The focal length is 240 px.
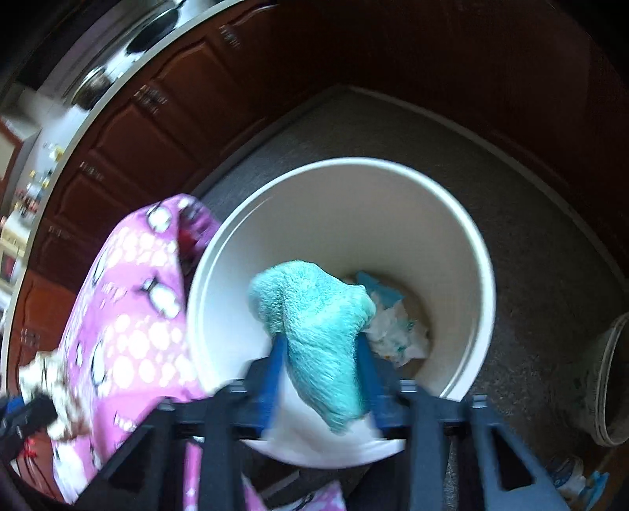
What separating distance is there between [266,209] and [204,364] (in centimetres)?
17.5

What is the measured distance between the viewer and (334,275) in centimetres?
40.3

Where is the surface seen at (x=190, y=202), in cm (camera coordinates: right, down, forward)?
(-19.5, -12.0, 32.7)

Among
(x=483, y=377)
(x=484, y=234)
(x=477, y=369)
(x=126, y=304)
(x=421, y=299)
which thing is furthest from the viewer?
(x=484, y=234)

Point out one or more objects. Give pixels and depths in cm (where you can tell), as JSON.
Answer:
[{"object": "teal cloth wad", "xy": [318, 326], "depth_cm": 11.4}, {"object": "white bin", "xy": [471, 252], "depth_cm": 15.1}, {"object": "beige paper wad", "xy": [43, 374]}]

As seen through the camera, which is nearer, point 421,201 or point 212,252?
point 421,201

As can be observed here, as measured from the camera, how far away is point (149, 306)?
0.191 m

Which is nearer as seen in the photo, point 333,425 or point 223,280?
point 333,425

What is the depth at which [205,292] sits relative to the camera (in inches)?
9.26

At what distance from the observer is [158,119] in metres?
0.714

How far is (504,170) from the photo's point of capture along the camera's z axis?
1.865 ft

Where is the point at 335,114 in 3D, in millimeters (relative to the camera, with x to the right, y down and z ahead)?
(91, -809, 989)

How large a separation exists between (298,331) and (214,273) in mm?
169

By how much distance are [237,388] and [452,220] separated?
7.26 inches

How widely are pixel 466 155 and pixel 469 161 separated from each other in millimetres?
31

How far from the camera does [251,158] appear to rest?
110.4 centimetres

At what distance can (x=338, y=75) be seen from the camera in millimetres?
956

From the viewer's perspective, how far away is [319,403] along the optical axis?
0.100 meters
